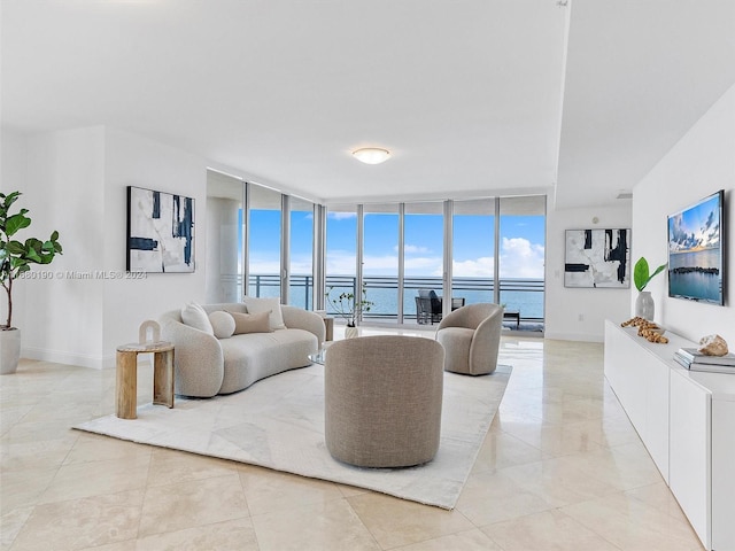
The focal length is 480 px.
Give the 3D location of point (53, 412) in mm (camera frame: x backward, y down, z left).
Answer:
(-3607, 1027, 2351)

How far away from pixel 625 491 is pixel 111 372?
185 inches

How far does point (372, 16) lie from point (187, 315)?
2.77 m

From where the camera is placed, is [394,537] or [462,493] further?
[462,493]

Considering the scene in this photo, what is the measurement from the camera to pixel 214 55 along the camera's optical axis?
10.7 ft

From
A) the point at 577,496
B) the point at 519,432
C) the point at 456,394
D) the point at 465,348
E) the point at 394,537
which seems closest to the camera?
the point at 394,537

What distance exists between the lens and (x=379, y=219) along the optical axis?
31.8 ft

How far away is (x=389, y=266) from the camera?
973 cm

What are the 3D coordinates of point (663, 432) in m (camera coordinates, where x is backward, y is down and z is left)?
(-2.57, 0.84, -1.58)

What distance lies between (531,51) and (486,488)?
8.65ft

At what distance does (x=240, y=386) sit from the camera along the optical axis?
13.7 ft

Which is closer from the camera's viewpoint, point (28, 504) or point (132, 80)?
point (28, 504)

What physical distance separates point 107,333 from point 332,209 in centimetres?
553

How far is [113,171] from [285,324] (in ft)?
8.19

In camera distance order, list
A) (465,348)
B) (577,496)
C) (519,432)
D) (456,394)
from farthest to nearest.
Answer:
1. (465,348)
2. (456,394)
3. (519,432)
4. (577,496)

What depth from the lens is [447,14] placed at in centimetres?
269

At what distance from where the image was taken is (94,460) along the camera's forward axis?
8.94 ft

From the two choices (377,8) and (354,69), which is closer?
(377,8)

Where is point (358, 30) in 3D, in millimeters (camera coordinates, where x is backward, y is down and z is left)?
(-2898, -1475, 52)

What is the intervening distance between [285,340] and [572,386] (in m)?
2.90

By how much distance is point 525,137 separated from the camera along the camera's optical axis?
201 inches

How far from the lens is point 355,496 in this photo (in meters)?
2.33

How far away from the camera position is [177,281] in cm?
595
